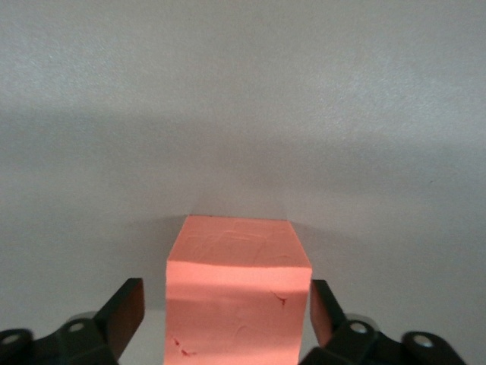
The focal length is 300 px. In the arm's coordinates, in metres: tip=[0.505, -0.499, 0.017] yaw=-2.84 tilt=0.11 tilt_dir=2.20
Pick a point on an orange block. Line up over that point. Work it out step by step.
Orange block: at (238, 293)
Going straight down, the gripper lands at: (226, 297)
Error right in the picture: about 0.007 m
Error up in the picture: about 0.025 m
Picture right, in the arm's axes = (cos(yaw), sin(yaw)) = (cos(-2.84), sin(-2.84)) = (-0.955, -0.297)
Picture up, in the arm's axes = (-sin(yaw), cos(yaw)) = (0.297, -0.955)
Move = error right * picture right + error up * picture up = 0.007 * (-0.955, -0.297) + 0.025 * (0.297, -0.955) = (0.001, -0.026) m
New position = tip + move = (0.505, -0.499) + (0.001, -0.026) = (0.506, -0.525) m
Distance to move = sqrt(0.001^2 + (-0.026)^2) = 0.026 m
Already lined up (within 0.02 m)? 0.026 >= 0.02, so no
